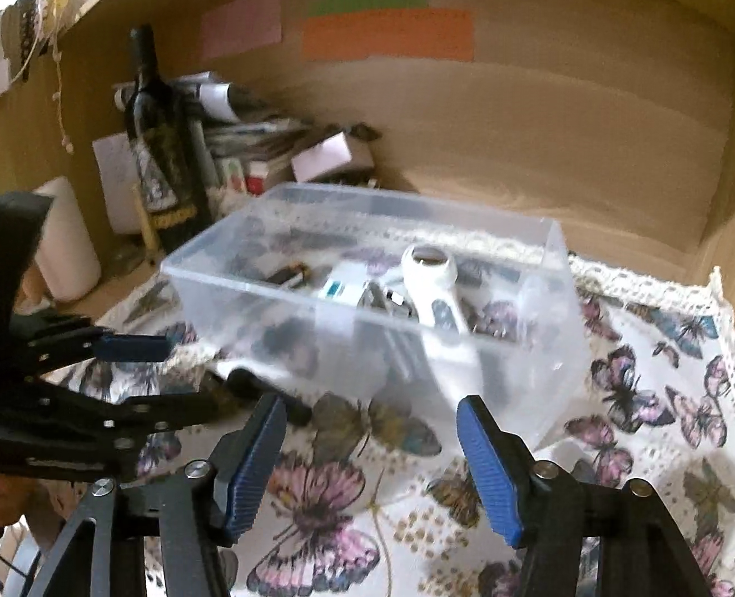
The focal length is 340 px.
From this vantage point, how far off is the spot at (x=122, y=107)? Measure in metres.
Approximately 0.326 metres
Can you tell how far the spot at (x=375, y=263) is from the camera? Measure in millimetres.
Approximately 327 millimetres
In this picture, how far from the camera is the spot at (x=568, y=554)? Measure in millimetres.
Approximately 43 millimetres
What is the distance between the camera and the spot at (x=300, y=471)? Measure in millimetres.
Approximately 166 millimetres
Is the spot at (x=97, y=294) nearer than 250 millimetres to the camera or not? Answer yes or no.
No
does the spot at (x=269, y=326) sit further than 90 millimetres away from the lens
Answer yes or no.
Yes
